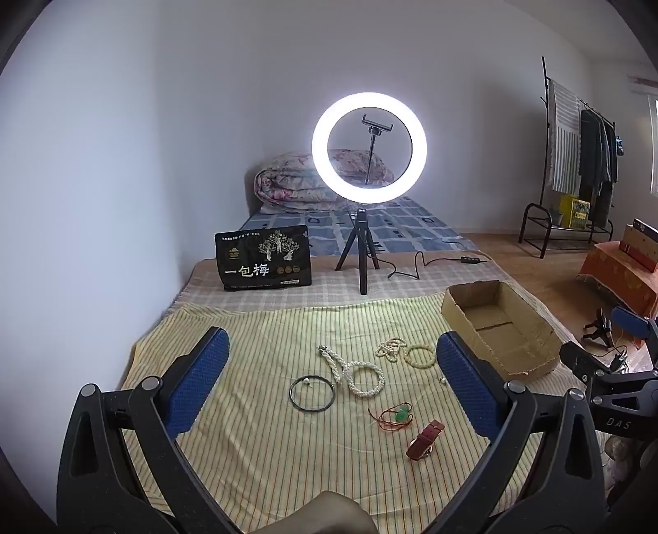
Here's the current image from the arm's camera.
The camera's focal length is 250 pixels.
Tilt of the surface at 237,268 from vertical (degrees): 18
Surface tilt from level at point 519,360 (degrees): 3
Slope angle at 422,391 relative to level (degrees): 0
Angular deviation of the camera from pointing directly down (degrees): 64
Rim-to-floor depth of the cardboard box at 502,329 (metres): 0.056
